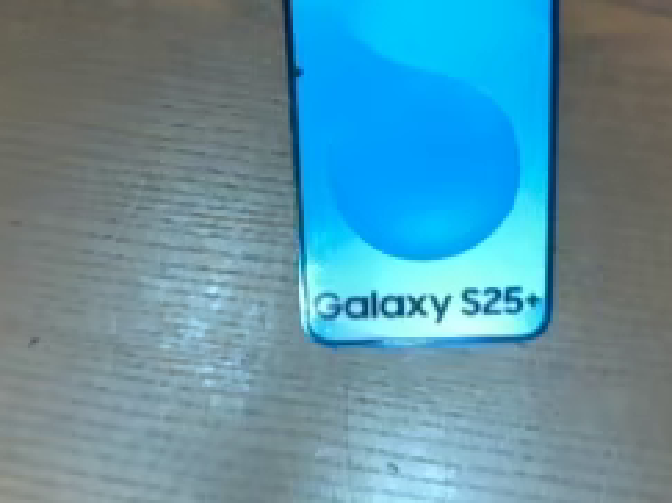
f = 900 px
distance from camera to the surface at (112, 482): 30.8 centimetres
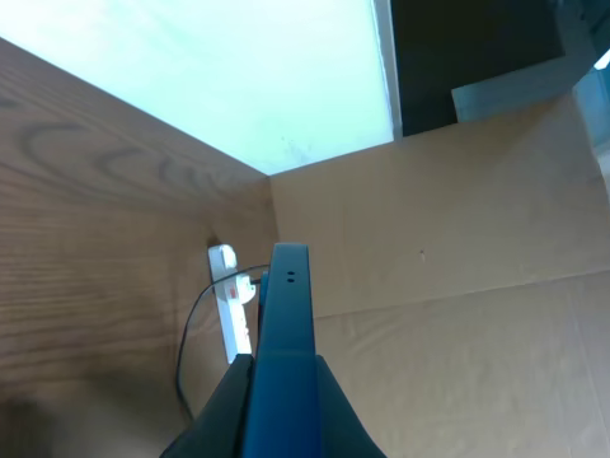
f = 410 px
distance from camera to the surface at (317, 219): 110.3 centimetres
